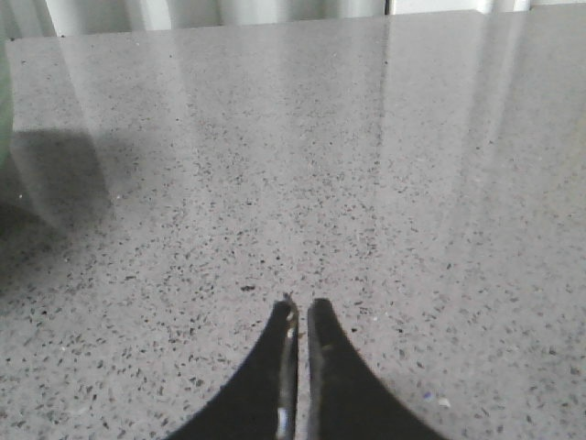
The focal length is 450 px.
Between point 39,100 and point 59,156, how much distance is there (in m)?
0.128

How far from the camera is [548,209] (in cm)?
23.4

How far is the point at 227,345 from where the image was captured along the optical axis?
17.2 centimetres

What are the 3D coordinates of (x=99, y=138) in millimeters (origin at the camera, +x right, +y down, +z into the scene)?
(-144, -52, 330)

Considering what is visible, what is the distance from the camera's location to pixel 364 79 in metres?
0.411

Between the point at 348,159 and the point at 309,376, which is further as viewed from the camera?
the point at 348,159

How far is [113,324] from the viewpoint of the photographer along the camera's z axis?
18.3 centimetres

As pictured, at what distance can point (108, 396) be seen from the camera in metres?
0.157

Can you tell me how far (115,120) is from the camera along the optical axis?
35.8 centimetres

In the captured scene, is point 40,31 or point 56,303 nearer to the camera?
point 56,303

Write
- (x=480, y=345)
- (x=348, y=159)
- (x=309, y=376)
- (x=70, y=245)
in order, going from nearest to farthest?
(x=309, y=376) < (x=480, y=345) < (x=70, y=245) < (x=348, y=159)

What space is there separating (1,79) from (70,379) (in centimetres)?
14.5

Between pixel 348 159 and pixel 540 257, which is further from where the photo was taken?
pixel 348 159

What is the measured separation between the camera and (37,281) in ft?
0.674

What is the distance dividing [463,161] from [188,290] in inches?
7.23

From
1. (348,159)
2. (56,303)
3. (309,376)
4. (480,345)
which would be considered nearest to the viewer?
(309,376)

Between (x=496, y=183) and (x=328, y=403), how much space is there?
0.725ft

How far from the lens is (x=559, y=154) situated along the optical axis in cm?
28.0

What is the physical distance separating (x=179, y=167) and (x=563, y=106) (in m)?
0.284

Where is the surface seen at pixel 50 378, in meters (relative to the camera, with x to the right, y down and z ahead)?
(-0.089, 0.061, 0.164)

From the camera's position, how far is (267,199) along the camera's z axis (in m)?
0.254

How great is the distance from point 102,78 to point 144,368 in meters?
0.365

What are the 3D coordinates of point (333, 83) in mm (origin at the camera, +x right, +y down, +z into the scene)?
(33, -114, 406)
